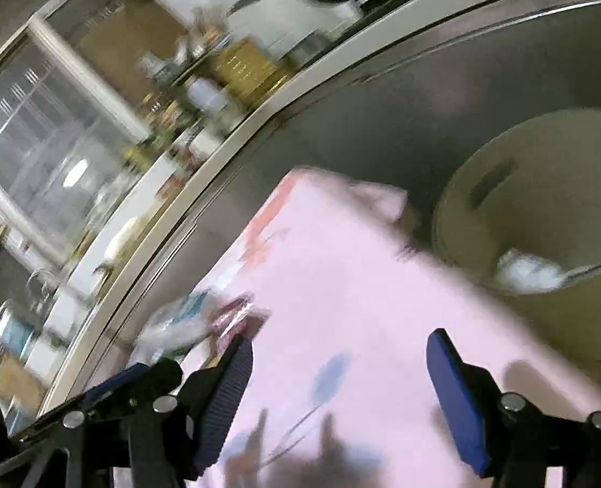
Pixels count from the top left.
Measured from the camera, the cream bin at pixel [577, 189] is 25.6 centimeters away.
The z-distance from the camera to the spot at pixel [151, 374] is 15.4 centimeters.
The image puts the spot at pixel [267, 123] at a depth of 89.1 centimeters.
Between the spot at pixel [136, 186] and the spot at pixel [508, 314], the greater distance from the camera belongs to the spot at pixel [136, 186].
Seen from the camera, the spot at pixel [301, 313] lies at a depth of 28.4 centimeters.
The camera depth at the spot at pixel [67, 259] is 118.3 centimeters.
